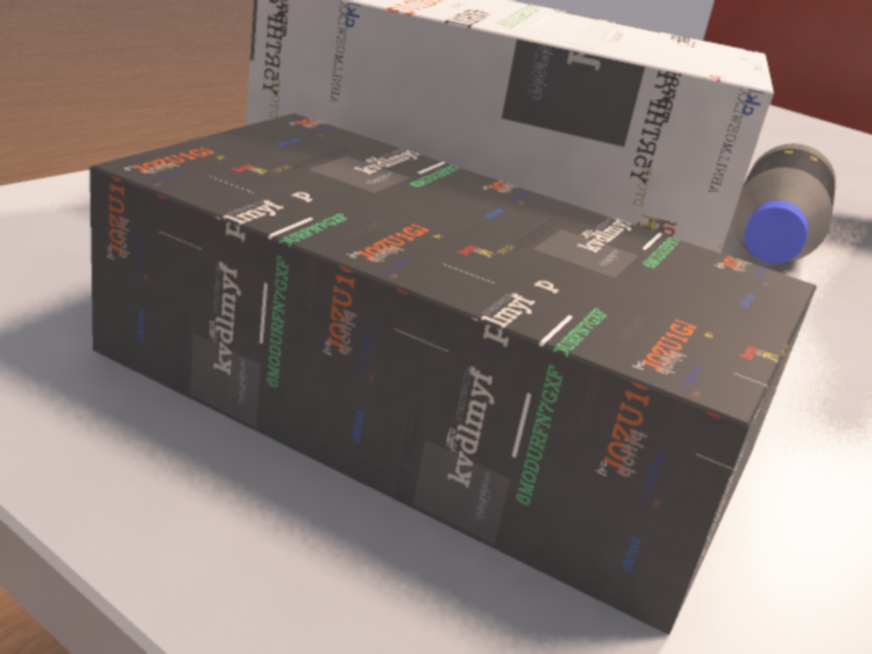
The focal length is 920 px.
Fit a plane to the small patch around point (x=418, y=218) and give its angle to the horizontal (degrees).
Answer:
About 0 deg
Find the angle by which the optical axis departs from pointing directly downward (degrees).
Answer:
About 62 deg
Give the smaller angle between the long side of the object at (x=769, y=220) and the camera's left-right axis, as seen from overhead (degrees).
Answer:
About 66 deg
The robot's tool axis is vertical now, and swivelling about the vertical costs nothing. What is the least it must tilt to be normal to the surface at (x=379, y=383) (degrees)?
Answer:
About 90 deg
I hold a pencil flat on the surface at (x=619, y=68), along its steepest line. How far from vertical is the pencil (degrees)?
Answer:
About 1 deg
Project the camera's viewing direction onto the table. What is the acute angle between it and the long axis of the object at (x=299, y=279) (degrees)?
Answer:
About 66 deg
